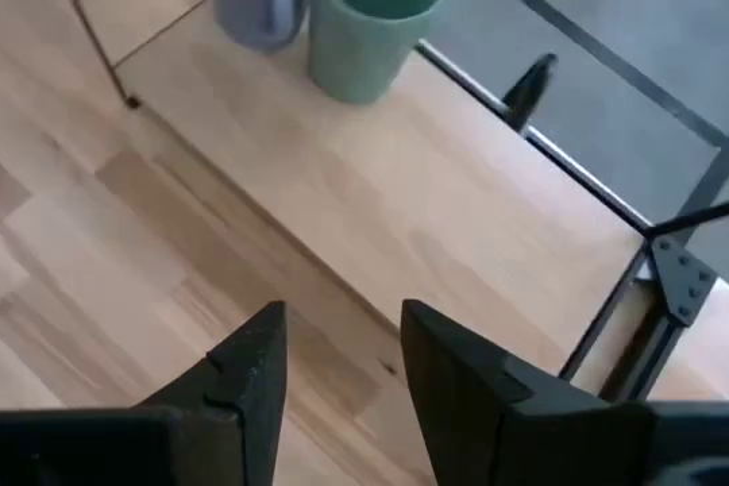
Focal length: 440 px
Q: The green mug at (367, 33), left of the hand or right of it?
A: For the green mug at (367, 33), it's right.
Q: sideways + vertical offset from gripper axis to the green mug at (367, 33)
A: It's 27 millimetres to the right and 83 millimetres up in the gripper's frame.
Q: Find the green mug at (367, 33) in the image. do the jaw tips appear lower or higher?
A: In the image, the jaw tips appear lower than the green mug at (367, 33).
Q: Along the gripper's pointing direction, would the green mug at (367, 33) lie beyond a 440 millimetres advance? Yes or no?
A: No.
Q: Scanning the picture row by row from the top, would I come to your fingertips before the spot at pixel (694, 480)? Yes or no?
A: Yes.
